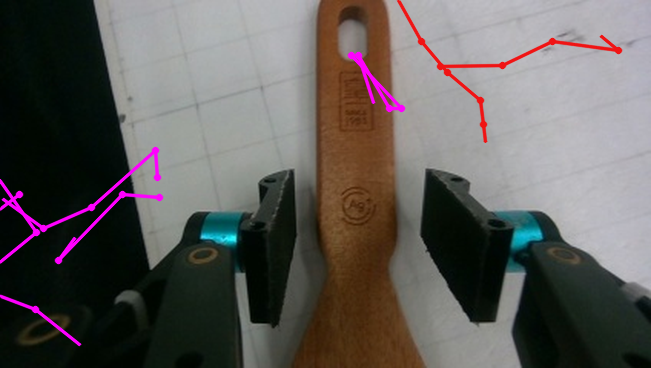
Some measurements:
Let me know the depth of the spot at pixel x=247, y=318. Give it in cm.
Somewhere near 10.5 cm.
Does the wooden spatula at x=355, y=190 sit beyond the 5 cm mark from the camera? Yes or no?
yes
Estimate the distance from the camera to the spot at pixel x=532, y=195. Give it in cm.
It's roughly 10.9 cm from the lens.
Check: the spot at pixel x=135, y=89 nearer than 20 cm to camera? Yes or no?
yes
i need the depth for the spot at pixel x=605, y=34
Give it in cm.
Around 11.7 cm.
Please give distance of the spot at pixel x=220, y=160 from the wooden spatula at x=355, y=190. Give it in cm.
Just about 4.7 cm.
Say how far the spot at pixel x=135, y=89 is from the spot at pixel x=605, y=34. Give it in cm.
I'd say 16.6 cm.
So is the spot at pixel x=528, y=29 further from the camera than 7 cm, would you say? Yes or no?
yes
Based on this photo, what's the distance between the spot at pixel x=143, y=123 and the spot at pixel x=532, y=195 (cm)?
The distance is about 13.3 cm.
